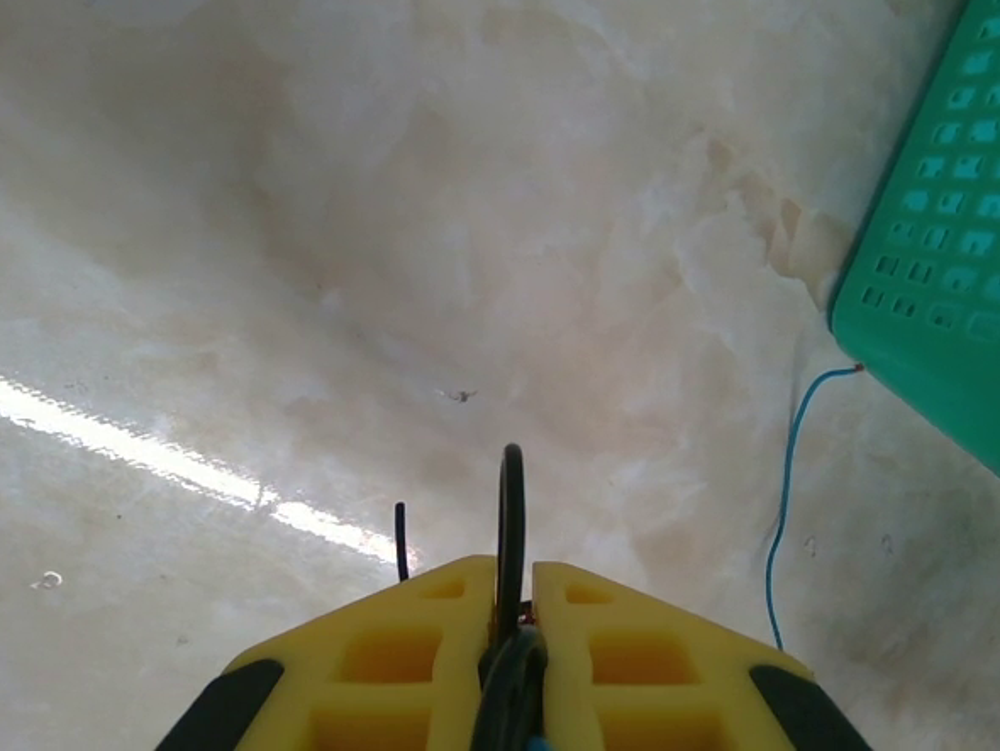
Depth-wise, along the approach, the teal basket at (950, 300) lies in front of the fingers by 10.1 centimetres.
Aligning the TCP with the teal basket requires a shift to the right.
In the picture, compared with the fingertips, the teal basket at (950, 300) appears higher.
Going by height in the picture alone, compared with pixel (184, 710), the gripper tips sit higher.
